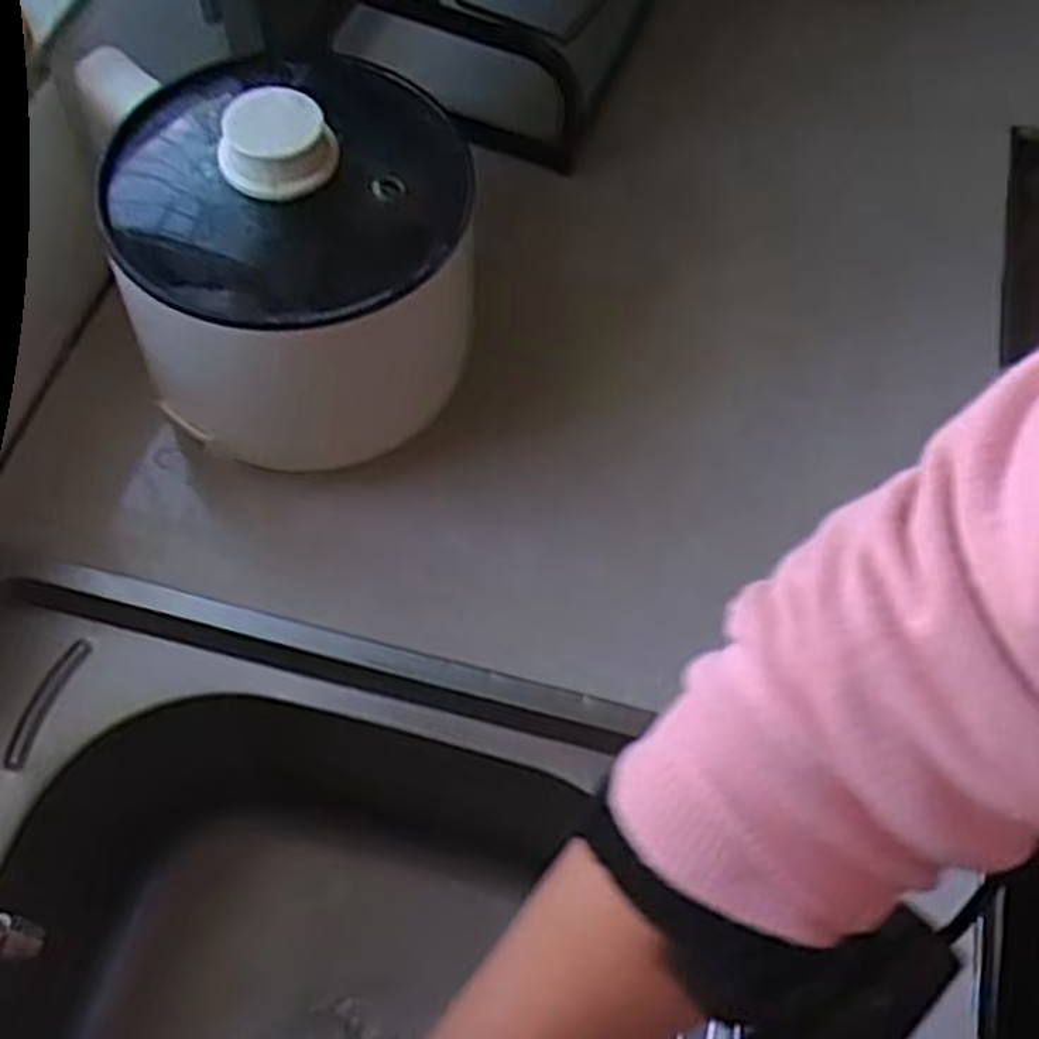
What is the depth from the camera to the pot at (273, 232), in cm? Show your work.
Opposite edges: (262, 59), (262, 469)
True size across the line of sight ≈ 19.9 cm
Size in pixels = 469 - 59 = 410 px
Focal length ≈ 1110 px
Depth = focal length · true size / size in pixels = 1110 · 19.9 / 410 = 53.9 cm
